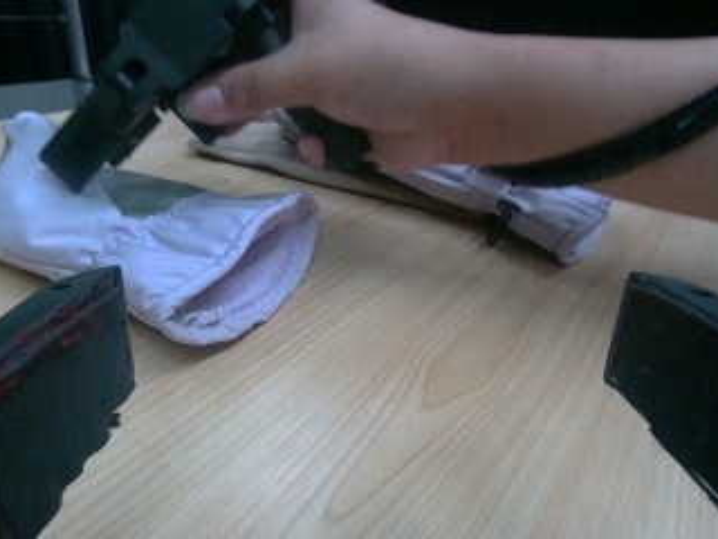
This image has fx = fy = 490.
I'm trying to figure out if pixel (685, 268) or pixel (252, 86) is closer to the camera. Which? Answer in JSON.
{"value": "pixel (252, 86)"}
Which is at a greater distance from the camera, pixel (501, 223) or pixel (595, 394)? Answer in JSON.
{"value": "pixel (501, 223)"}
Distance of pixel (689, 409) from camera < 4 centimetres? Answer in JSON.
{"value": false}
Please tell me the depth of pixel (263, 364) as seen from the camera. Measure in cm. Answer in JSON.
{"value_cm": 19.1}
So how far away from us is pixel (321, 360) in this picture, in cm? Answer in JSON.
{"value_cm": 19.8}
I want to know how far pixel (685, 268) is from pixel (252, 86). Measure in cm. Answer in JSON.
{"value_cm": 27.2}
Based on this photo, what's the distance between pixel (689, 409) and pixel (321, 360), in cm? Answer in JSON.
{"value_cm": 14.0}
